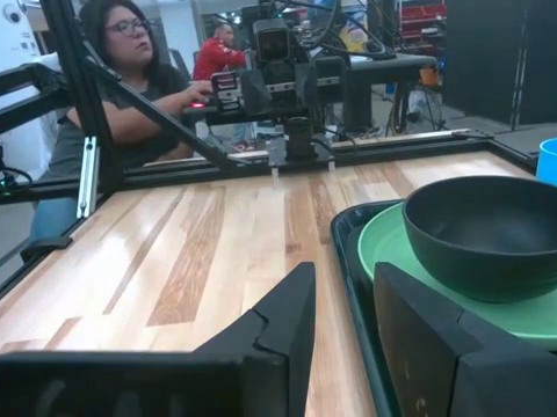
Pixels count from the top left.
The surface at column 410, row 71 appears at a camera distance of 1139 mm.
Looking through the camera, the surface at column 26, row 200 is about 750 mm away.
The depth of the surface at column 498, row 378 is 46 mm.
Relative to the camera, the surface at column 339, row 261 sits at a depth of 388 mm.
